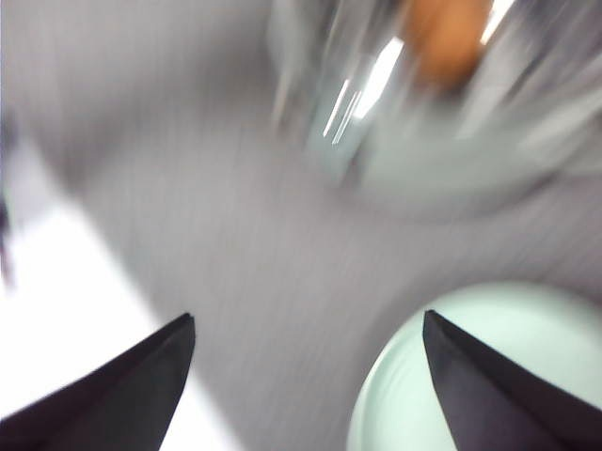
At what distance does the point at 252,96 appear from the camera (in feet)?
1.394

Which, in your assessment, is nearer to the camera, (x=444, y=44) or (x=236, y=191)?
(x=444, y=44)

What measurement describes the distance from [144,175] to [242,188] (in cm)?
10.4

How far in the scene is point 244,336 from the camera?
0.349 metres

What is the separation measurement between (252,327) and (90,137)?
27.1 centimetres

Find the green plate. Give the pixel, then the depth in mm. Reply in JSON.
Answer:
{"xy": [546, 335], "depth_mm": 297}

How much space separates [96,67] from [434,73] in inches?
14.89

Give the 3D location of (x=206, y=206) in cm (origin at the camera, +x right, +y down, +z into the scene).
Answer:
(-9.6, -1.7, 39.5)

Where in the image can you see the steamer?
[451, 123]

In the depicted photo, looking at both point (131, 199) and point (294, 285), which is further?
point (131, 199)

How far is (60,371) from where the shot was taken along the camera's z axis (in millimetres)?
368

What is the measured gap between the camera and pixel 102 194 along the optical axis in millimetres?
421

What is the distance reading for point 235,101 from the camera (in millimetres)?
427

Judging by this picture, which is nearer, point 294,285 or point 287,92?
point 287,92

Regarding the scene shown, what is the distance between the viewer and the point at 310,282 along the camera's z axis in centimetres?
35.3

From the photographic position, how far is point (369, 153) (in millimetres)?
263

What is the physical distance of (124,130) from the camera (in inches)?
17.42

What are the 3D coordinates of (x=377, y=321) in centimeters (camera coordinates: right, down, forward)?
(5.3, 7.6, 33.3)

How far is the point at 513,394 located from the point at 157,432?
0.078 m
